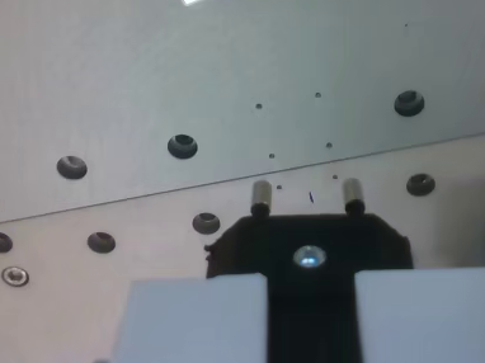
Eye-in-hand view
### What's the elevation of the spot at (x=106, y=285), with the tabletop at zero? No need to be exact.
It's 0.00 meters up.

